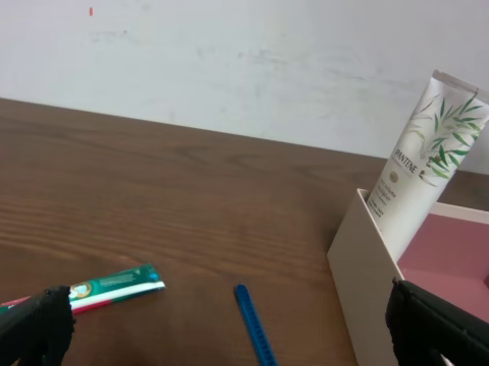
How far into the scene is the tube seen at <455, 110>, counting from the camera?
A) 42.2 centimetres B) 23.3 centimetres C) 12.9 centimetres D) 7.2 centimetres
B
Tell me if the tube seen at <455, 110> is wider than 8 centimetres.
A) Yes B) No
B
If you measured the tube seen at <455, 110> with a tape, what would you get along its longest side?
A) 19.6 centimetres B) 8.2 centimetres C) 12.7 centimetres
C
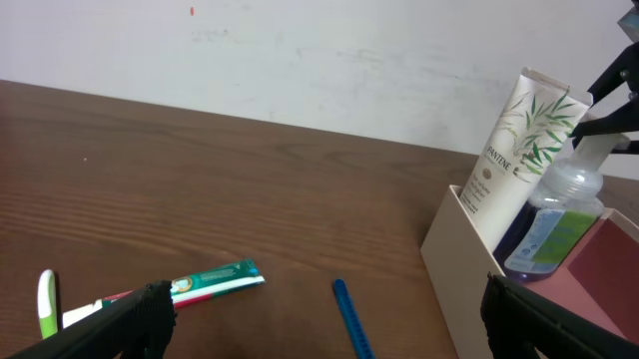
How far into the scene is the bottle seen at <562, 209>, counting from the camera?
A) 27.3 centimetres B) 13.1 centimetres
A
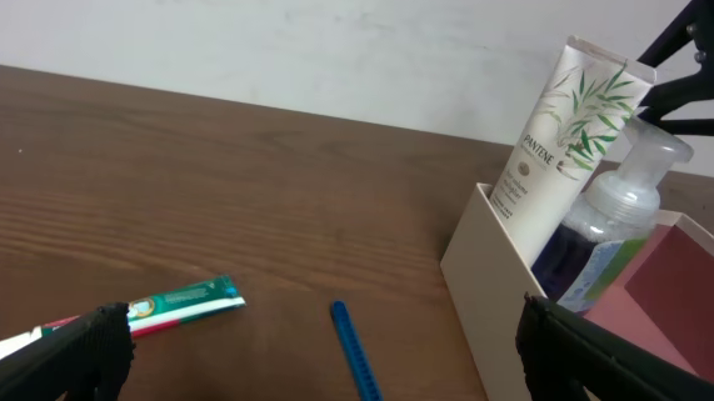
How far into the scene is the bottle seen at <602, 234>, counting from the camera?
A) 59.3 centimetres B) 19.1 centimetres C) 40.7 centimetres D) 27.9 centimetres
D
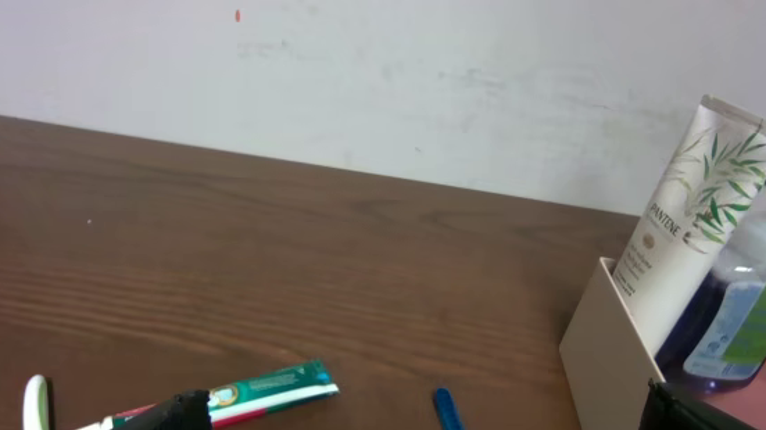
How far into the scene is the tube seen at <734, 144>, counting from the camera?
A) 23.4 centimetres B) 16.4 centimetres
A
